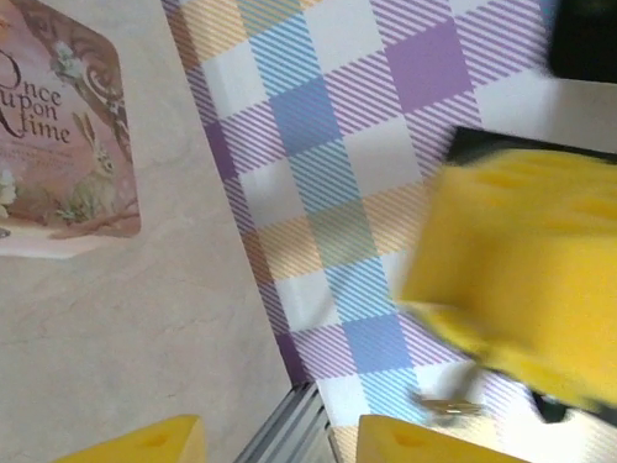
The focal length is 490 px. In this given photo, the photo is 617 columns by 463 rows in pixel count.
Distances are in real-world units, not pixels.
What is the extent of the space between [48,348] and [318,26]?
520mm

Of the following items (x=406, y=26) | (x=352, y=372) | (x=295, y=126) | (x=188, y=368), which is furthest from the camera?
(x=352, y=372)

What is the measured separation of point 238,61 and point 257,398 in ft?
1.563

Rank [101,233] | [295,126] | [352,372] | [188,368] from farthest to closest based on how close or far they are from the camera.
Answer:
[352,372] → [295,126] → [188,368] → [101,233]

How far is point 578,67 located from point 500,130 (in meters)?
0.509

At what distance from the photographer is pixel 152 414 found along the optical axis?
0.456 meters

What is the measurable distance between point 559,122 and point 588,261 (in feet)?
1.927

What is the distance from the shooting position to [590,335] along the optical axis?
0.080 m

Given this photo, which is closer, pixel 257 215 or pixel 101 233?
pixel 101 233

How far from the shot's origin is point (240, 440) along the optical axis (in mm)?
568

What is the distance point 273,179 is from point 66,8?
34.6 cm

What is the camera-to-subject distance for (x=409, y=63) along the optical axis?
2.086 feet

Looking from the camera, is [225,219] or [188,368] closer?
[188,368]

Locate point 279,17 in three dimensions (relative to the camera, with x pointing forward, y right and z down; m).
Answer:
(0.680, -0.041, -0.294)

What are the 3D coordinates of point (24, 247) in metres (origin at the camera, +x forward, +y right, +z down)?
(0.344, -0.211, 0.012)

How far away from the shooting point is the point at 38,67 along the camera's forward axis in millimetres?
338

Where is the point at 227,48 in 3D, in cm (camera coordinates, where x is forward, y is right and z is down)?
(71.4, -11.9, -26.6)

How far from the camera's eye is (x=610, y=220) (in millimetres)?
88

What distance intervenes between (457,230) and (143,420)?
1.441 ft

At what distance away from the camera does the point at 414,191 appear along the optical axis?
2.190ft

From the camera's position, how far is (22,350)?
14.05 inches

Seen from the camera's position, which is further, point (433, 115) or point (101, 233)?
point (433, 115)

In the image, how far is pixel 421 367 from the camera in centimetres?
71.6
